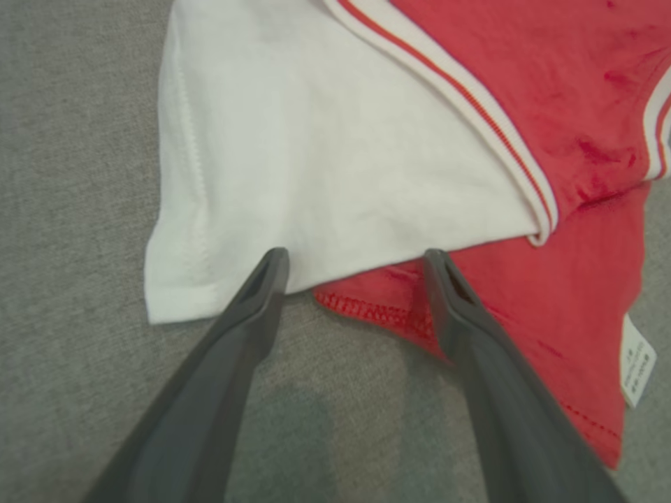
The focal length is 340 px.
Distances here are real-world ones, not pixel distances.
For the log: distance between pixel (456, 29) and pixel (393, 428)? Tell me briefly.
Just about 16.6cm.
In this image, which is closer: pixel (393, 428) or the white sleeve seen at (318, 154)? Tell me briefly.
That's pixel (393, 428).
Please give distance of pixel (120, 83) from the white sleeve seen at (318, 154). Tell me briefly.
Estimated: 8.0cm.
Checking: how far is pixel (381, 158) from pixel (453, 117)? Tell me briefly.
Roughly 3.7cm.
